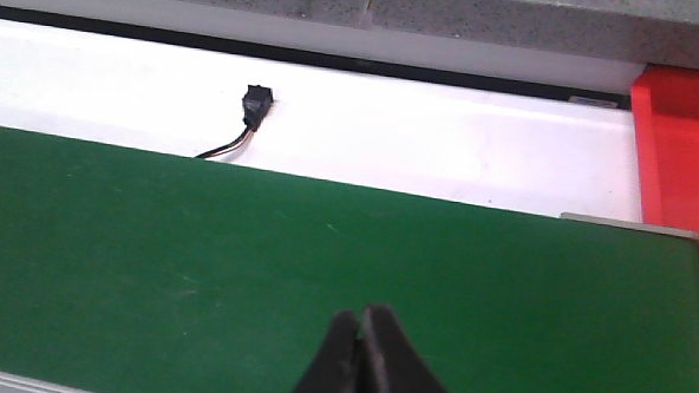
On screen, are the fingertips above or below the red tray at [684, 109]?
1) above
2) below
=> 2) below
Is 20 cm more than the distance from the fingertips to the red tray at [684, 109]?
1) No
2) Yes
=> 1) No
